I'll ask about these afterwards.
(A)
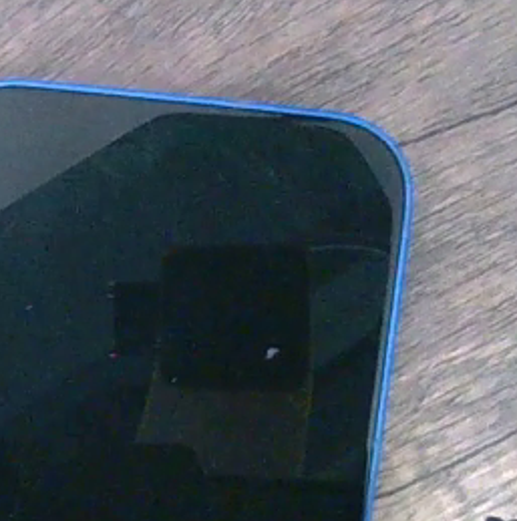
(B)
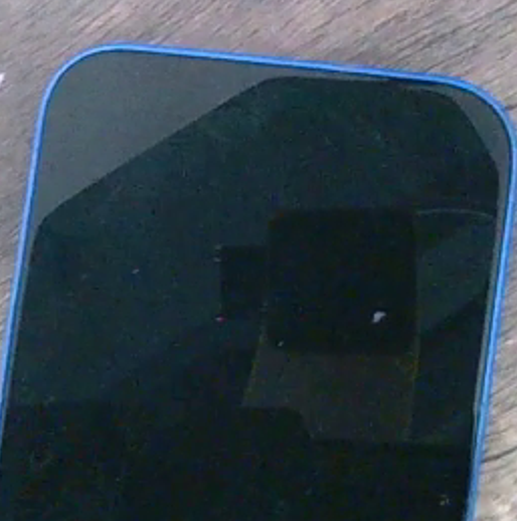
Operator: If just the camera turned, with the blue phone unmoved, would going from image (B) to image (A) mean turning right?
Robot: yes
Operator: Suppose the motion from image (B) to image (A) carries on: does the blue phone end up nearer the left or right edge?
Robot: left
